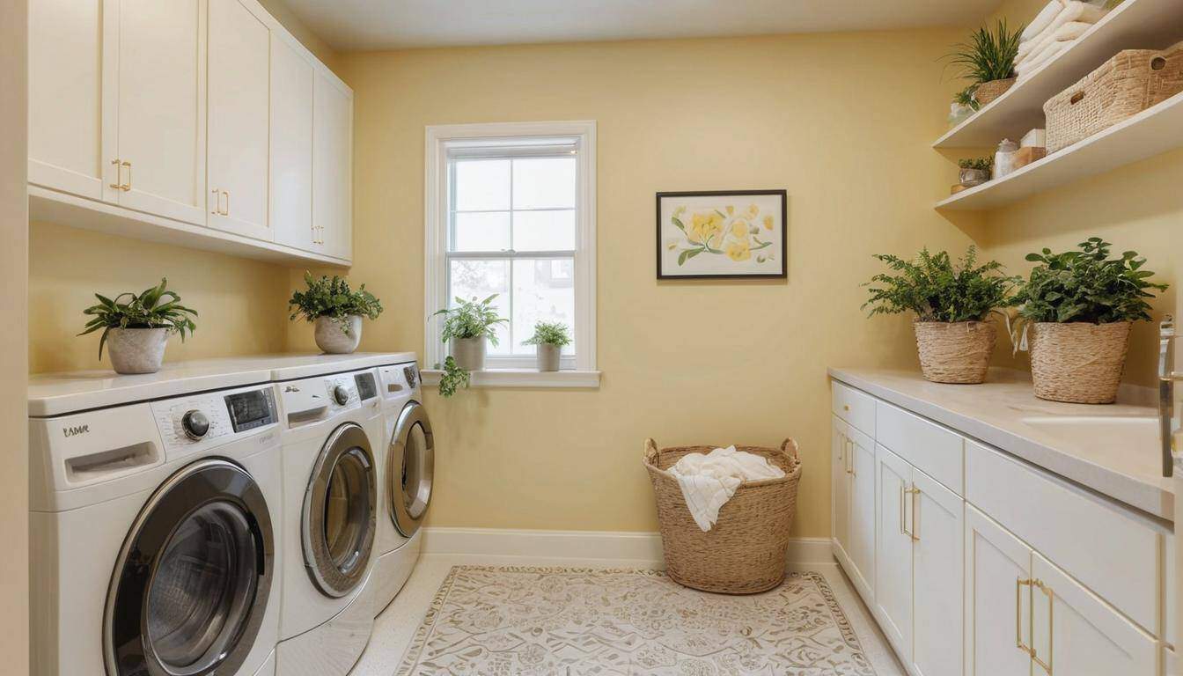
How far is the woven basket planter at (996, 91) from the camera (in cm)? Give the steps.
Edges: (977, 102), (1014, 77)
Physical size ≈ 17.3 cm
Size in the image = √((1014 − 977)² + (102 − 77)²) = 45 px
Focal length ≈ 540 px
Distance from the camera = focal length × physical size ÷ size in the image = 540 × 17.3 ÷ 45 = 207.6 cm
